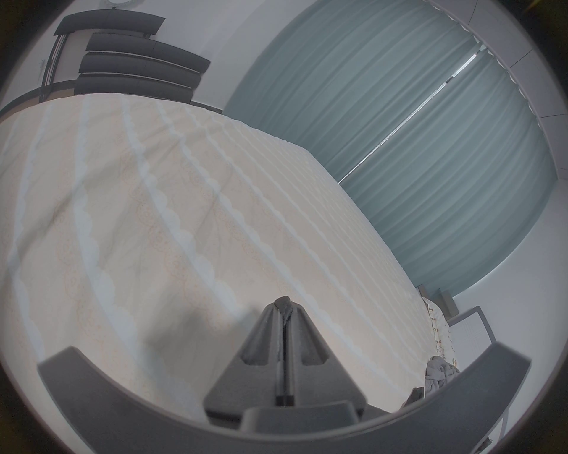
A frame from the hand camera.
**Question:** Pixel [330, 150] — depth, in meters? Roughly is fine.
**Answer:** About 1.22 meters.

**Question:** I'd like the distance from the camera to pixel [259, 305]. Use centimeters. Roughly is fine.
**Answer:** Estimated at 14 centimeters.

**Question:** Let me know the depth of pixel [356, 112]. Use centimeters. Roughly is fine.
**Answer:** Approximately 101 centimeters.

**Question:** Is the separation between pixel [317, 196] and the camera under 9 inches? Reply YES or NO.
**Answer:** NO

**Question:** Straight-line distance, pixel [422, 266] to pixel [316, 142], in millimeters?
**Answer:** About 1512 millimeters.

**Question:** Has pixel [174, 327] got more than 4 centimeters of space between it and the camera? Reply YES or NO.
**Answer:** YES

